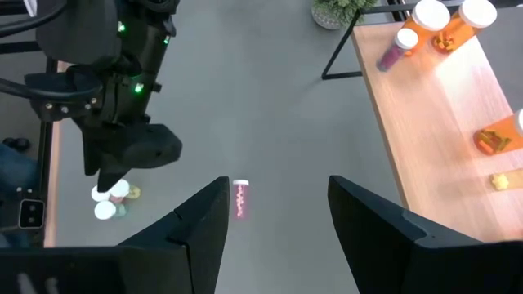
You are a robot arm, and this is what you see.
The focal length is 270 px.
Operator: If this photo were printed as a transparency, would the white cap located at [478, 12] appear on the left or right when viewed face-up?
Options: right | left
Robot: right
Operator: Would shifting the gripper to the right, as the camera sees it, shrink its sideways misalignment with the white cap located at [478, 12]?
Options: yes | no
Robot: yes
